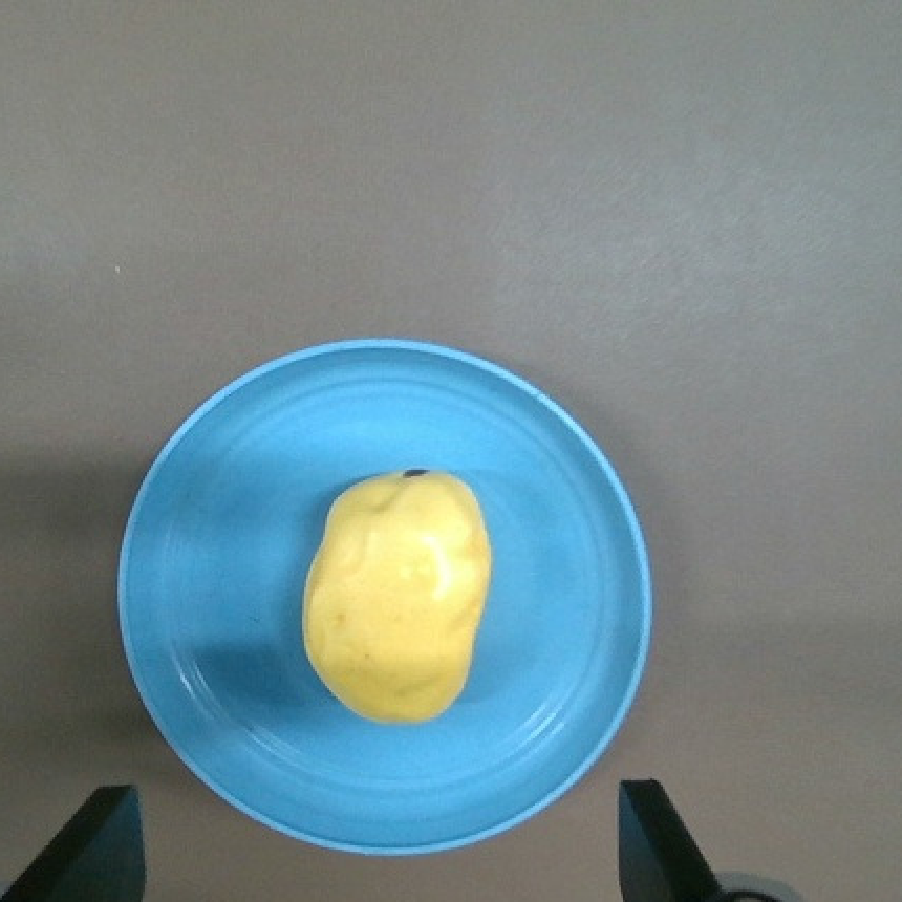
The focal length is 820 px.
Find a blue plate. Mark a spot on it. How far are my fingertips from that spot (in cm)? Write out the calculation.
Where the fingertips would meet: at (381, 802), depth ≈ 16.4 cm
Blue plate: at (242, 487), depth ≈ 30.8 cm
Forward = object depth - fingertip depth = 30.8 - 16.4 = 14.4 cm
Right of the fingertips ≈ -6.2 cm
Down from the fingertips ≈ -6.7 cm
Distance = √(forward² + right² + down²) = √(14.4² + (-6.2)² + (-6.7)²) = 17.0 cm
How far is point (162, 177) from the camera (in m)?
0.30
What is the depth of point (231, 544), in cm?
31.3
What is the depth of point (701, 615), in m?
0.32
